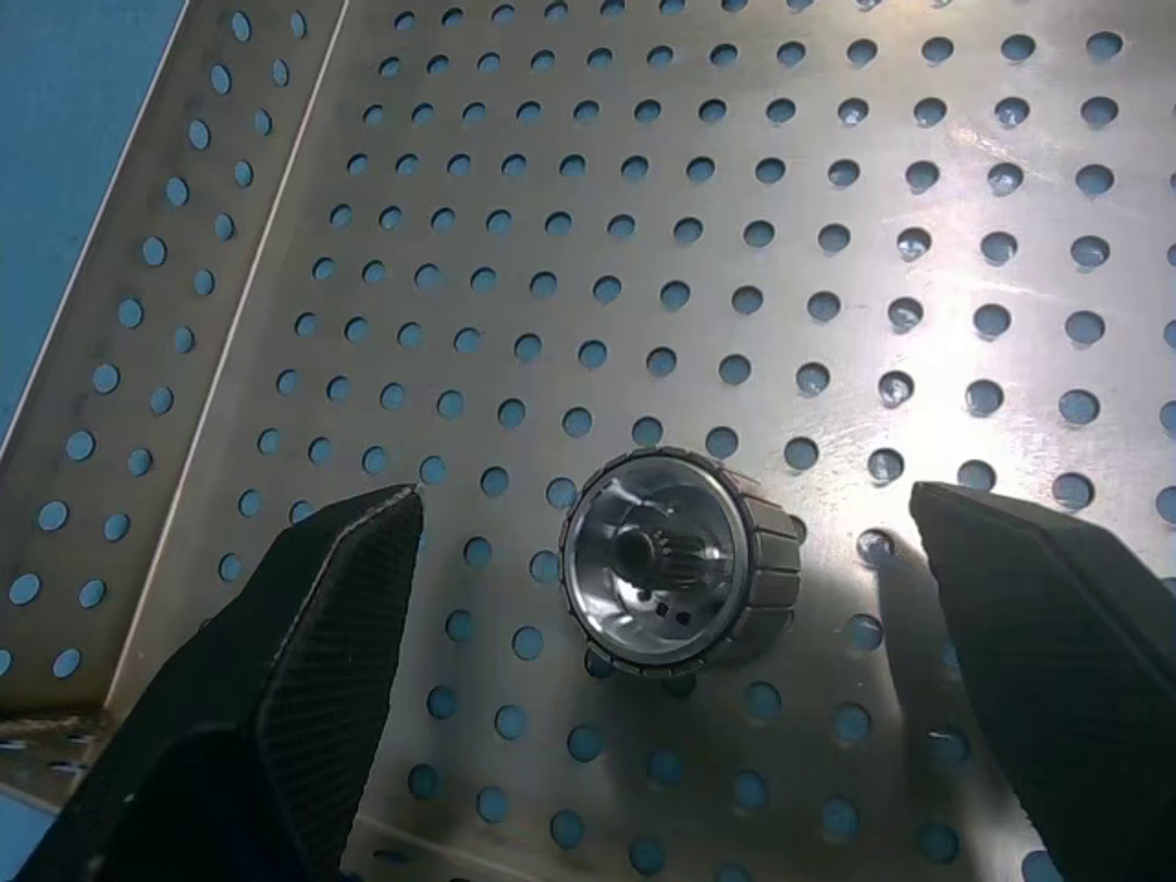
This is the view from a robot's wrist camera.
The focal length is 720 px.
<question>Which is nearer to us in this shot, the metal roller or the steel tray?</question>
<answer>metal roller</answer>
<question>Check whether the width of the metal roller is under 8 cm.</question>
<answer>yes</answer>
